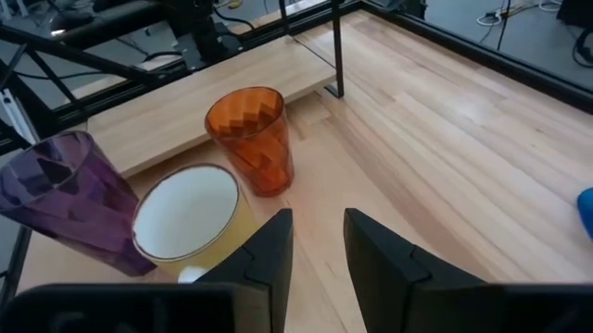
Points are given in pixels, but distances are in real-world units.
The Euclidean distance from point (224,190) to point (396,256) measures 19.2 centimetres.
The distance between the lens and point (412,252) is 7.1 centimetres.
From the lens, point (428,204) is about 32.7 centimetres away.
